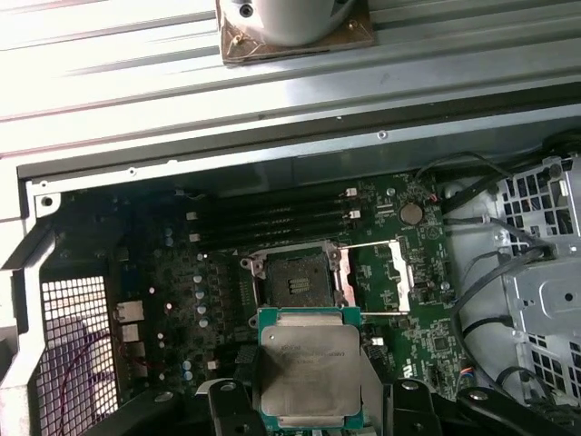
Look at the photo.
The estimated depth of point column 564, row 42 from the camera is 14.4 in.
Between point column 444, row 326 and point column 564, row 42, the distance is 12.4 in.
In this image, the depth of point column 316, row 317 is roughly 6.4 in.
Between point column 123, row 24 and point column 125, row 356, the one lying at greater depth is point column 123, row 24.
